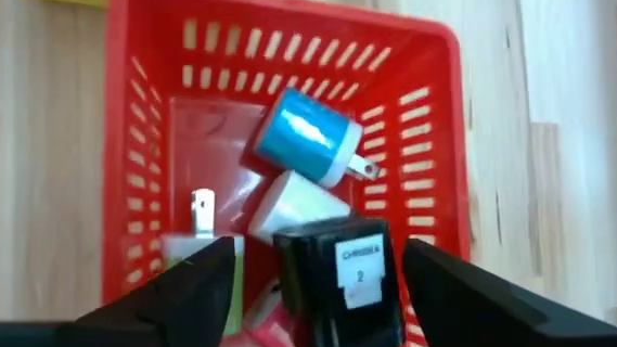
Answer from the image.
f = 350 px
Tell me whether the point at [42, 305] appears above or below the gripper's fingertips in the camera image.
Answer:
The point at [42, 305] appears below the gripper's fingertips in the camera image.
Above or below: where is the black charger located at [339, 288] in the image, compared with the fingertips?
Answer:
In the image, the black charger located at [339, 288] is below the fingertips.
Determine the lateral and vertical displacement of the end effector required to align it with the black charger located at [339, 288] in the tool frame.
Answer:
The gripper is lined up with the black charger located at [339, 288] once it moves 0.4 centimetres to the right and 0.3 centimetres down.
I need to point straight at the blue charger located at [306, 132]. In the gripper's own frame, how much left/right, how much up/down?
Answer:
Aligning the claw with the blue charger located at [306, 132] in the gripper frame takes 0.3 centimetres to the left and 3.0 centimetres up.
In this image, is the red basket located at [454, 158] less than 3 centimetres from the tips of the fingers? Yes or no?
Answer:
No.
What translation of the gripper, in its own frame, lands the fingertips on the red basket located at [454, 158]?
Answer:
The TCP reaches the red basket located at [454, 158] after a tool-frame translation of 4.8 centimetres to the right, 2.3 centimetres up and 2.4 centimetres forward.
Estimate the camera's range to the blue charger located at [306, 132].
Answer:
The depth of the blue charger located at [306, 132] is 13.2 centimetres.
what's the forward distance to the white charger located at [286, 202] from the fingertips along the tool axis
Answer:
The axial distance from the jaws to the white charger located at [286, 202] is 2.3 centimetres.
